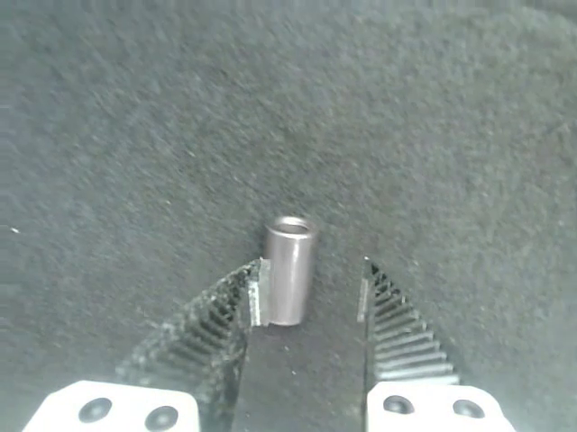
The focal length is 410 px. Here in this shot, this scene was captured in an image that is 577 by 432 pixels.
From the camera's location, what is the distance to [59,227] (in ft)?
0.603

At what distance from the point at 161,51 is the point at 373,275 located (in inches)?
4.33

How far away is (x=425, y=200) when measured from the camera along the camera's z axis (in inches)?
5.99

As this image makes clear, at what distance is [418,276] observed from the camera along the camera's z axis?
0.162m

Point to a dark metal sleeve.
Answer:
(292, 270)

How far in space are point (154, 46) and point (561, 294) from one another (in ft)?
0.584

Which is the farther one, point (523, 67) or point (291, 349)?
point (291, 349)

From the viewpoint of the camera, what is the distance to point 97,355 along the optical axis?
0.205 meters

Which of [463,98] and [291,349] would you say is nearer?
[463,98]

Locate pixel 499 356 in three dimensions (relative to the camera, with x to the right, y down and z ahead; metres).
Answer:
(0.087, 0.060, 0.168)

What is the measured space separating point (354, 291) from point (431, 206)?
0.046 m

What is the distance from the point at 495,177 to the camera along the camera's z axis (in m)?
0.145

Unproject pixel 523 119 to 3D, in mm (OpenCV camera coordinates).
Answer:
(80, -31, 137)

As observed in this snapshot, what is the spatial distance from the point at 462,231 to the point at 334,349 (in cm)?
7.5

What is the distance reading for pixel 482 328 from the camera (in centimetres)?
16.5

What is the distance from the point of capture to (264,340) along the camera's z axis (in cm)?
18.5

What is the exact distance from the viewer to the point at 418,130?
0.474ft
